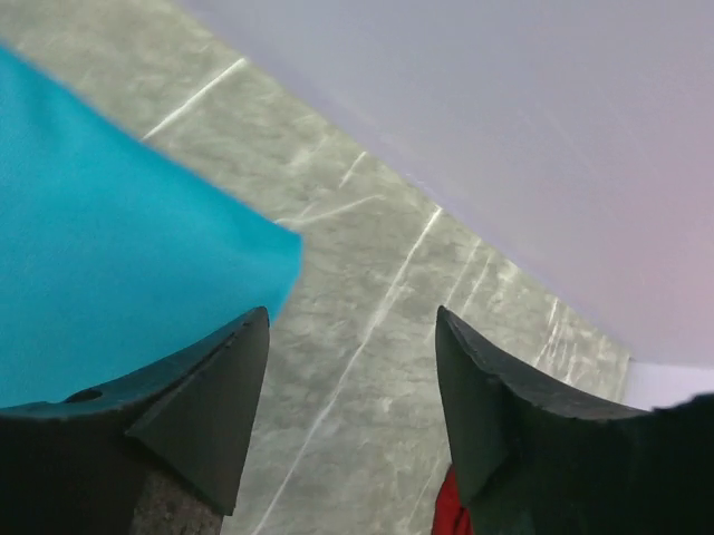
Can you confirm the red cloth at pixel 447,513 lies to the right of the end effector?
Yes
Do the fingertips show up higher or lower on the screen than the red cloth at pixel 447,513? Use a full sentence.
In the camera image, the fingertips appear higher than the red cloth at pixel 447,513.
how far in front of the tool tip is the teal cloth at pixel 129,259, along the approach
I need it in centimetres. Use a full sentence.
For the fingertips to be even with the teal cloth at pixel 129,259, the arm must advance 2.8 cm.
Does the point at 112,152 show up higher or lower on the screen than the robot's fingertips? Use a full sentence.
In the 2D image, the point at 112,152 appears higher than the robot's fingertips.
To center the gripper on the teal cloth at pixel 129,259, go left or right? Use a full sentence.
To center on the teal cloth at pixel 129,259, the arm must translate left.
